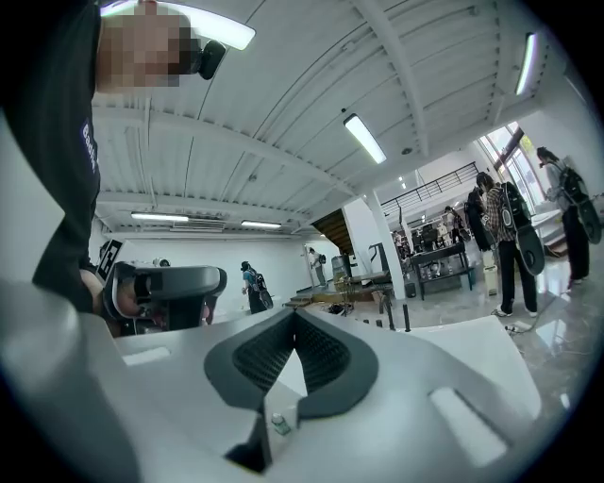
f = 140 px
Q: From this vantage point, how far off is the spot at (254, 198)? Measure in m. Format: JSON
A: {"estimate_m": 3.148}
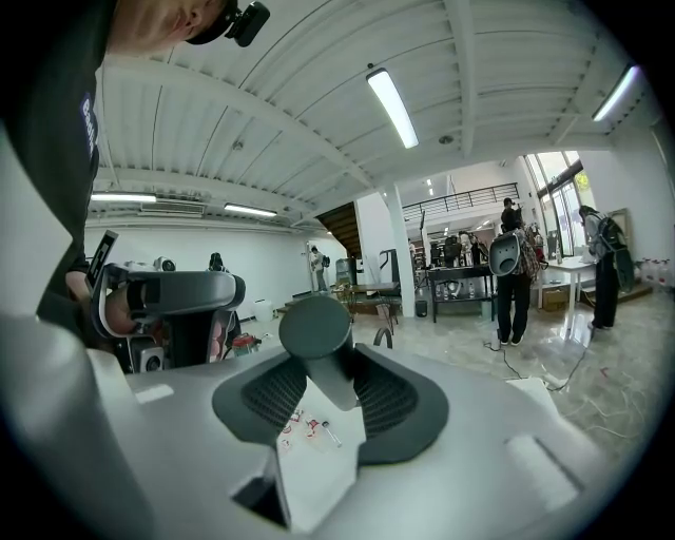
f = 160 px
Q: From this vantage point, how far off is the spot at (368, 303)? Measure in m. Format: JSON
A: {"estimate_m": 3.383}
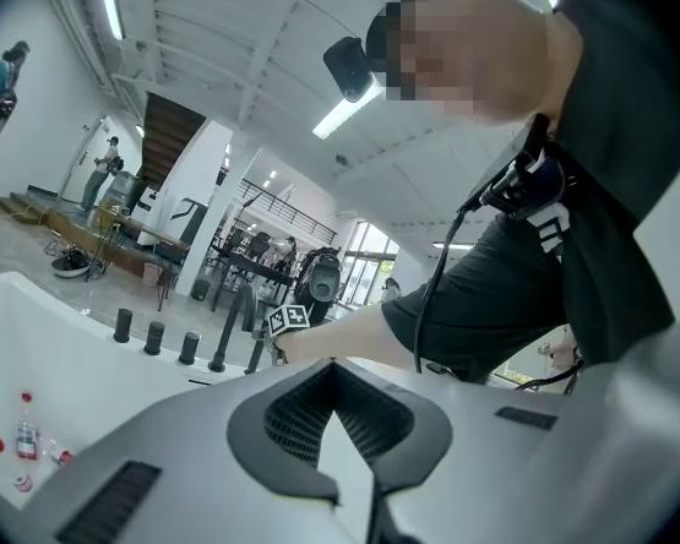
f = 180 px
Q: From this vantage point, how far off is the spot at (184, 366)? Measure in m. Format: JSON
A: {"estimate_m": 0.392}
